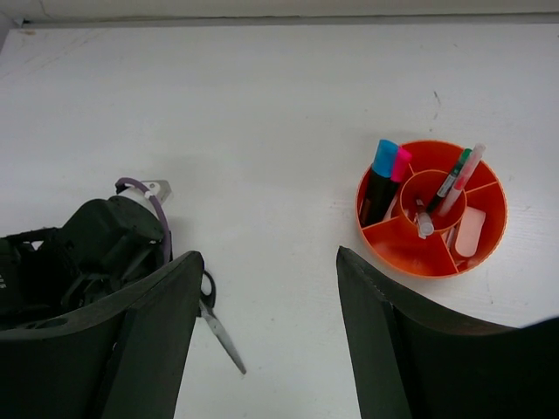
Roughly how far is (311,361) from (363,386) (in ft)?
1.191

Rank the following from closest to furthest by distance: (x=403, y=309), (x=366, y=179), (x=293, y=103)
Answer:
(x=403, y=309) < (x=366, y=179) < (x=293, y=103)

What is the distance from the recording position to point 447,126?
46.9 cm

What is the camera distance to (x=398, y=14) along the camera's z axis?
531 mm

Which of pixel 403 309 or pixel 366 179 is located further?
pixel 366 179

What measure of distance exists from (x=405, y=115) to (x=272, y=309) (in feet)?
1.073

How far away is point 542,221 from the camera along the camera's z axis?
1.374 ft

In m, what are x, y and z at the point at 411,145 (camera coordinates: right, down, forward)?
(0.144, -0.074, 0.380)

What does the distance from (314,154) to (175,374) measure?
1.383 feet

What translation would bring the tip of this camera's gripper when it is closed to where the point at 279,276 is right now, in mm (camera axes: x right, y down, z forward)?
(2, 69, 323)

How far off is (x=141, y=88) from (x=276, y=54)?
0.241 meters

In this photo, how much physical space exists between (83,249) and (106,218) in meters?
0.031

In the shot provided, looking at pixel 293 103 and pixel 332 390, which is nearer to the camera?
pixel 332 390

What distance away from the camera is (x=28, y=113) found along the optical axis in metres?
0.639

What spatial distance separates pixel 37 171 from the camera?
60.3cm

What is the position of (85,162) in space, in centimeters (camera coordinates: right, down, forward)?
(-33.5, -8.4, 58.5)

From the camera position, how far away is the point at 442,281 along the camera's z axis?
1.402 feet

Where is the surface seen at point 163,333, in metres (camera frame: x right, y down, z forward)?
(-0.034, 0.036, 0.100)

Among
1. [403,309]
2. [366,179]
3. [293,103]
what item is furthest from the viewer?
[293,103]

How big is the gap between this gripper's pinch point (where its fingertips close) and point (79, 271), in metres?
0.200

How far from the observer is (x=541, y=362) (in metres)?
0.037

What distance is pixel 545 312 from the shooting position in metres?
0.397

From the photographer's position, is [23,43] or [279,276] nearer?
[279,276]

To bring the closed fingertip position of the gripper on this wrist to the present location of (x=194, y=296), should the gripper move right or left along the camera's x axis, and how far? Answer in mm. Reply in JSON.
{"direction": "left", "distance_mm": 29}

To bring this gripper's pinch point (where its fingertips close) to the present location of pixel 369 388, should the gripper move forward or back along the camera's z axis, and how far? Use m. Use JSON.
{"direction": "back", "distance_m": 0.053}

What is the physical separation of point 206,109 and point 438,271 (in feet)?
1.364

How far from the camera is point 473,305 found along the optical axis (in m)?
0.414
